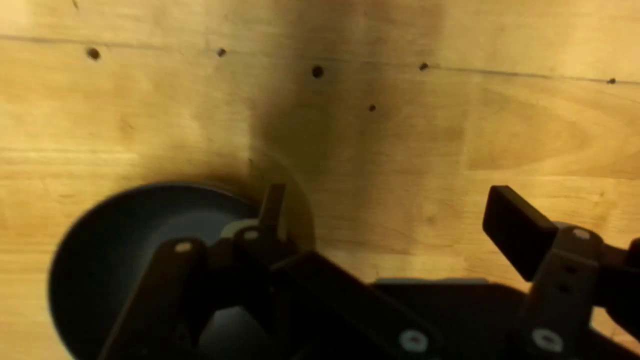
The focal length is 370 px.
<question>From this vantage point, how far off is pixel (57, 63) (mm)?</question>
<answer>256 millimetres.</answer>
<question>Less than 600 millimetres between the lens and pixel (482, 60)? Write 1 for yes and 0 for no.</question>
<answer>1</answer>
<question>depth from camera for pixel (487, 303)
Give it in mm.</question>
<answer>88 millimetres.</answer>
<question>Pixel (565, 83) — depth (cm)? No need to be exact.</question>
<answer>27 centimetres.</answer>
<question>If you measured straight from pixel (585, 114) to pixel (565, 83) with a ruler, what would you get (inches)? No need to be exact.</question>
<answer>1 inch.</answer>
